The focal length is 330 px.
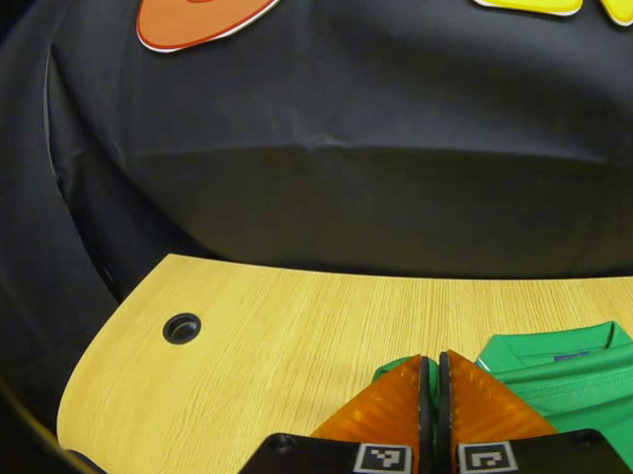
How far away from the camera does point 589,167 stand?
21.3 cm

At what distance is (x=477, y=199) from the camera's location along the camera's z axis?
0.926 ft

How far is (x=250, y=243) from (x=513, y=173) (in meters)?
0.332

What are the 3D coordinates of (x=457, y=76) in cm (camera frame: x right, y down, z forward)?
(11.0, -16.0, 22.6)

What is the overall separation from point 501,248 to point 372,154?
182 mm

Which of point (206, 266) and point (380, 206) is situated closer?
point (380, 206)

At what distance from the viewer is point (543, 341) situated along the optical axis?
0.774 feet

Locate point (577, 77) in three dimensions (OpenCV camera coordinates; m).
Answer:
(0.209, -0.163, 0.176)

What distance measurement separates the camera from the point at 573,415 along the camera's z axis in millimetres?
132

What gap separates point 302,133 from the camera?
1.017 feet

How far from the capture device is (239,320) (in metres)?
0.357

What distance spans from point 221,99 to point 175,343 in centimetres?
30.4

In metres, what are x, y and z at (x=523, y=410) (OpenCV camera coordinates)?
(0.062, 0.069, 0.077)

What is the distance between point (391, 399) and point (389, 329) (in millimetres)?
216

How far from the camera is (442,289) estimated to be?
343 millimetres

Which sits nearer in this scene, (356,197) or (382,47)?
(382,47)

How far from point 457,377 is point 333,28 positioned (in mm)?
324

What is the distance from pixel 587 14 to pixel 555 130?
0.469ft

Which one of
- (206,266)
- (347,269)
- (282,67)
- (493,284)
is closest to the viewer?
(282,67)

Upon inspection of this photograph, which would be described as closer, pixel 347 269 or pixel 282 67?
pixel 282 67

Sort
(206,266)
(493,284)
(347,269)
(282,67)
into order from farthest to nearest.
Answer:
(206,266) → (347,269) → (493,284) → (282,67)

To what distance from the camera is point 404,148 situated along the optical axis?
278mm

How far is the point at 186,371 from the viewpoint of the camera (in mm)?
297
